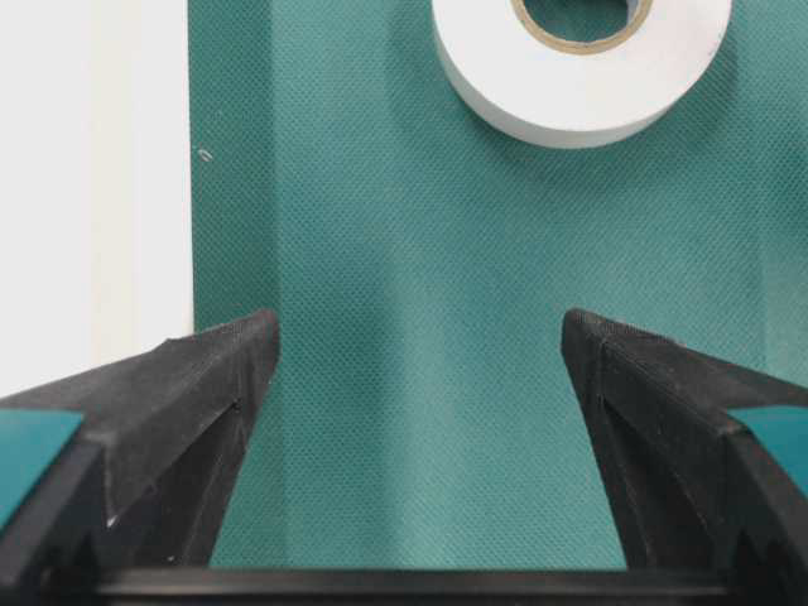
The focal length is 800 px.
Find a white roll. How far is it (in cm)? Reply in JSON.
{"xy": [551, 91], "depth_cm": 20.2}
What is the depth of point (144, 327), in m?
0.21
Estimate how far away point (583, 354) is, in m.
0.15
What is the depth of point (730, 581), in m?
0.09
